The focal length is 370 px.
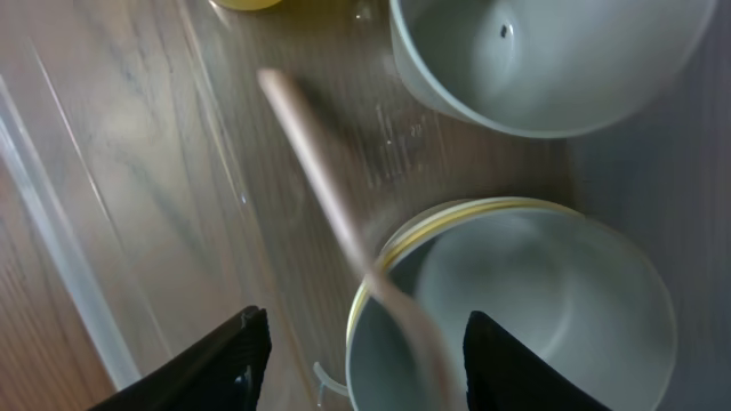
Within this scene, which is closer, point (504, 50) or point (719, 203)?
point (504, 50)

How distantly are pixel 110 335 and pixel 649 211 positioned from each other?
297 mm

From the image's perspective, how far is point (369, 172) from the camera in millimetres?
183

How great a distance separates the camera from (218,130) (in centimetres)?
17.6

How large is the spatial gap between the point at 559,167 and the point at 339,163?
0.110 metres

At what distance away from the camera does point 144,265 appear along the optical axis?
0.629ft

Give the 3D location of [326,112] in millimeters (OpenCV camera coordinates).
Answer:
(-17, -43, 176)

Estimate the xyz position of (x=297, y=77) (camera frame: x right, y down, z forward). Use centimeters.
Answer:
(-3.0, -5.9, 17.2)

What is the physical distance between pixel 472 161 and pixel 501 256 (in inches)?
1.91

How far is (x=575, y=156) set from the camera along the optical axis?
18.4cm

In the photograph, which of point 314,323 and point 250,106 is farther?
point 314,323

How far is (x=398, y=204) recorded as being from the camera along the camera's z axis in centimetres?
18.8

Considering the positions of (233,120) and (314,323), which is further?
(314,323)

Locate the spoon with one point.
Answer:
(396, 301)

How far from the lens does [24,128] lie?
0.173 metres

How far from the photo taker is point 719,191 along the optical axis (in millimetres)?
191

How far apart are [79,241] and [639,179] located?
0.288 m

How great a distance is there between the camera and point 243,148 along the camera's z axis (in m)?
0.179
